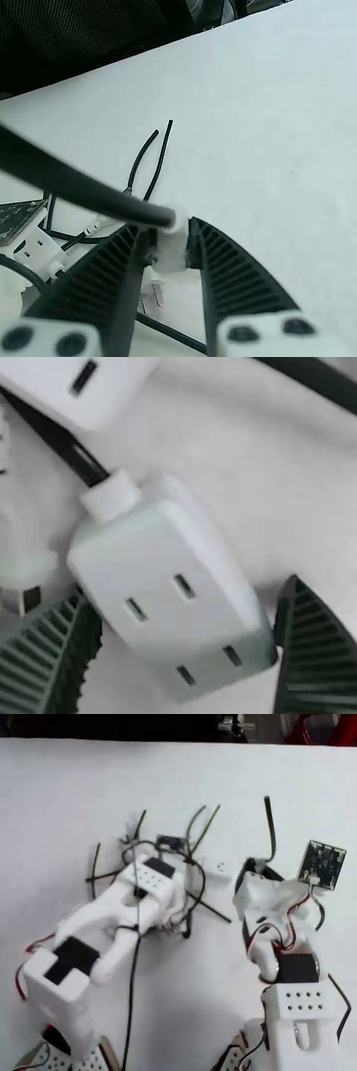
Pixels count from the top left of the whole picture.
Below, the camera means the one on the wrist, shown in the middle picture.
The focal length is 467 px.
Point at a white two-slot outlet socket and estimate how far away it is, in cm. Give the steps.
Position in the image: (169, 596)
Edges: (115, 632), (232, 559)
Size in pixels = √((232 - 115)² + (632 - 559)²) = 138 px
Physical size ≈ 3.4 cm
Distance from the camera = focal length · physical size / size in pixels = 467 · 3.4 / 138 = 11.5 cm
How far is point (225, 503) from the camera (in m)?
0.109
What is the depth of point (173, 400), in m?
0.099
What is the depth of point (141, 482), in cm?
10.8
